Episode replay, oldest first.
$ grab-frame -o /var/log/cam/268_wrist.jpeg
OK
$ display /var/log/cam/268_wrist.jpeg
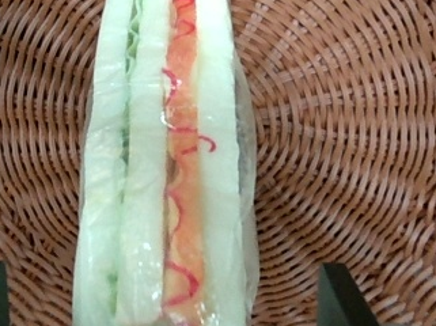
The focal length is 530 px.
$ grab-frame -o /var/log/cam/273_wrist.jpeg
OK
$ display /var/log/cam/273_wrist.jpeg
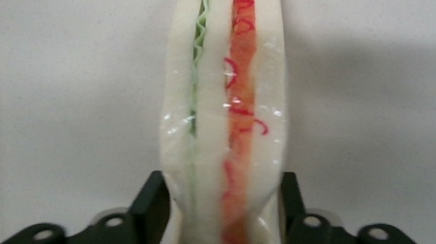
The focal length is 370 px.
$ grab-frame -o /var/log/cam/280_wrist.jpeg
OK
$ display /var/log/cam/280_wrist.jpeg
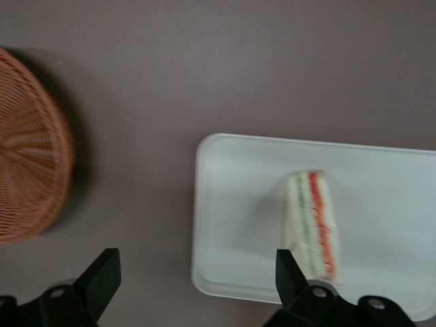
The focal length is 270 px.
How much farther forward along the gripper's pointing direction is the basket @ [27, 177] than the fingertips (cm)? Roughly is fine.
Approximately 24 cm.
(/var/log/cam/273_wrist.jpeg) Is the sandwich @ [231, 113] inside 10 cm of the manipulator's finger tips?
Yes.
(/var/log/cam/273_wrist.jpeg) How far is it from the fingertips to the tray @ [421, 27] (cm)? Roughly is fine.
Approximately 13 cm.
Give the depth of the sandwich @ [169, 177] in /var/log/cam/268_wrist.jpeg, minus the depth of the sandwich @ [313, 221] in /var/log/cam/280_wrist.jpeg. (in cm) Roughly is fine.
-17 cm.
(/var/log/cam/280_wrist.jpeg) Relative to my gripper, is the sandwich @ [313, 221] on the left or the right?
Right.
